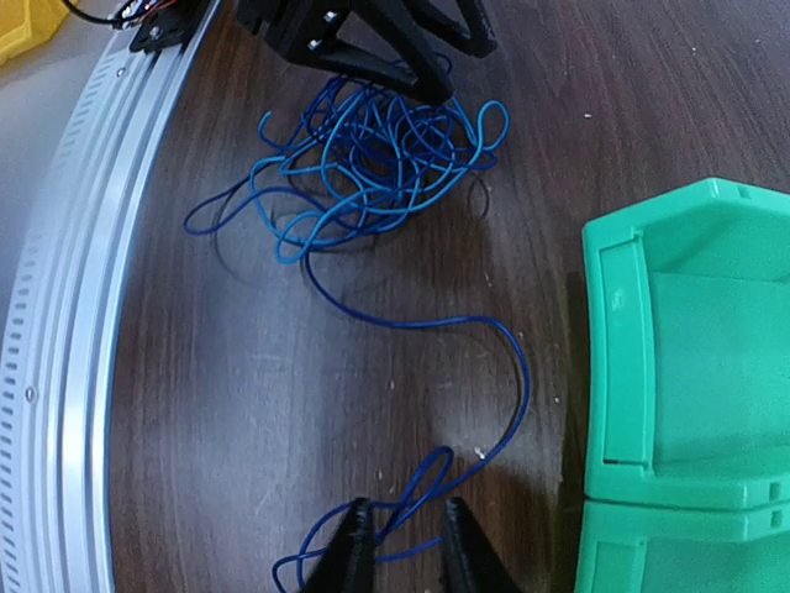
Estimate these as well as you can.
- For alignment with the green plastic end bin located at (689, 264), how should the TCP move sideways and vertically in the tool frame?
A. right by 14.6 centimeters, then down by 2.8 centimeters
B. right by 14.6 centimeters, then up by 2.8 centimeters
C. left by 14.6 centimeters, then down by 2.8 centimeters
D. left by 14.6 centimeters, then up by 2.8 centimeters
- B
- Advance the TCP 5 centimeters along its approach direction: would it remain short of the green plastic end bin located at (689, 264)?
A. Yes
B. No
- A
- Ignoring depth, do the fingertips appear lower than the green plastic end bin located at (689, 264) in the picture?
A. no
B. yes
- B
